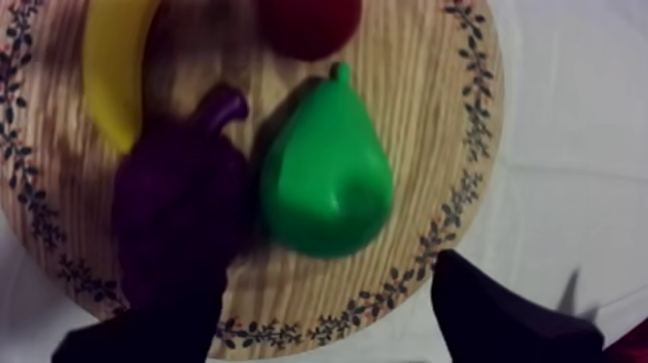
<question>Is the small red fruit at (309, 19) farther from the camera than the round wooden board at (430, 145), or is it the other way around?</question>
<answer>the round wooden board</answer>
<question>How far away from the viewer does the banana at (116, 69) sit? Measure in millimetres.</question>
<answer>141 millimeters</answer>
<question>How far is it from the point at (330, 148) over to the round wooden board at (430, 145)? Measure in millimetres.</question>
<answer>93 millimeters</answer>
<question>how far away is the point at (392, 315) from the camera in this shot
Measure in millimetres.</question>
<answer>262 millimeters</answer>
